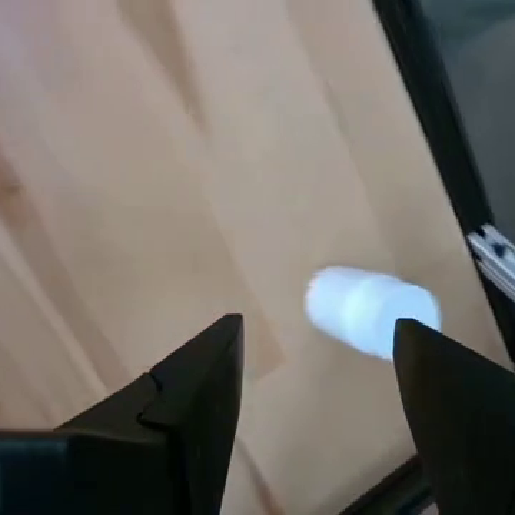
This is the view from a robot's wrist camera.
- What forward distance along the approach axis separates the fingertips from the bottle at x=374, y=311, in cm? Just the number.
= 10
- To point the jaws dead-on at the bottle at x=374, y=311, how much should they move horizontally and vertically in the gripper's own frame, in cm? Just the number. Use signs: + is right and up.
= 3, -4
